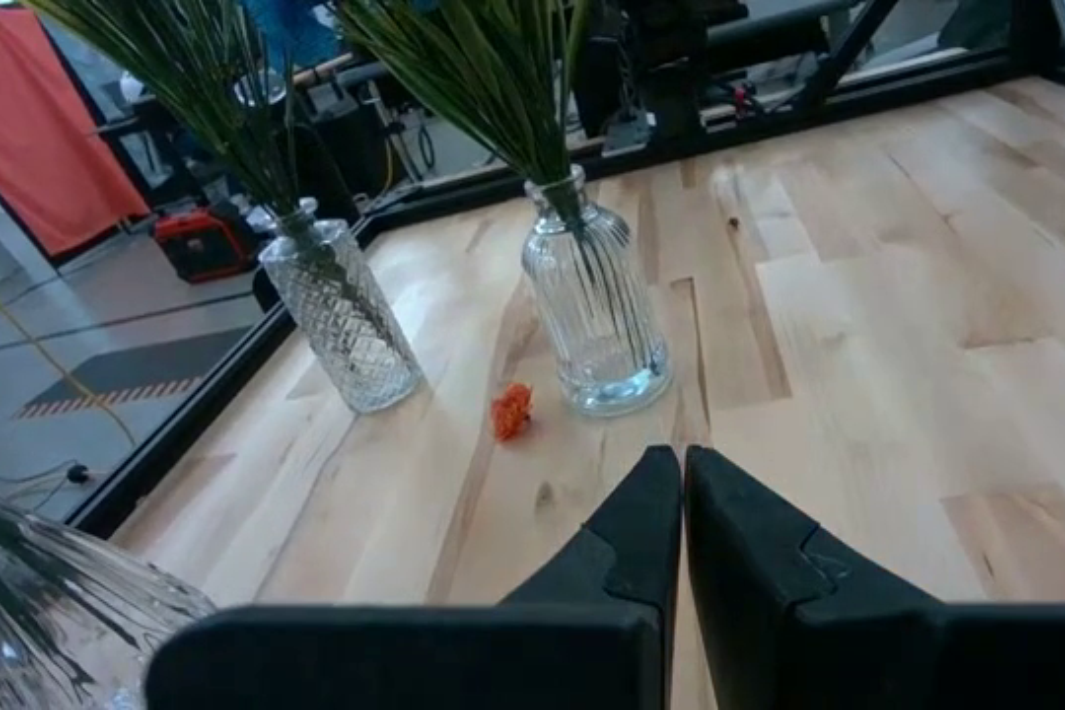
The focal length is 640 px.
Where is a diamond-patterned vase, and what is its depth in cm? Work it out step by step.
Location: (312, 259)
Opposite edges: (290, 216), (388, 405)
Apparent span = sqrt((388 - 290)^2 + (405 - 216)^2) = 213 px
Actual span: about 13.0 cm
Distance = focal length * actual span / apparent span = 640 * 13.0 / 213 = 39.1 cm
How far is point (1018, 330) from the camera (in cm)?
32.3
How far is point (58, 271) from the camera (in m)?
4.735
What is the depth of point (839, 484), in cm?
27.2
